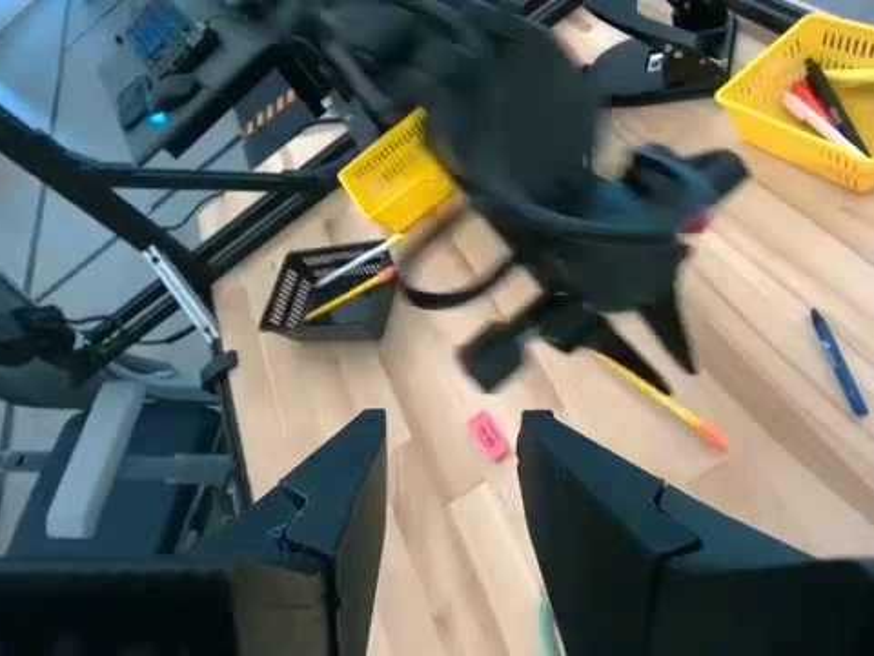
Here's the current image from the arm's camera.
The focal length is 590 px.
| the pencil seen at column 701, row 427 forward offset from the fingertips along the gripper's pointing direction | 30.3 centimeters |
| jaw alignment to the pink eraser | right 6.6 centimeters and down 22.1 centimeters |
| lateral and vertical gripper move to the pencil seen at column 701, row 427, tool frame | right 21.9 centimeters and down 17.2 centimeters |
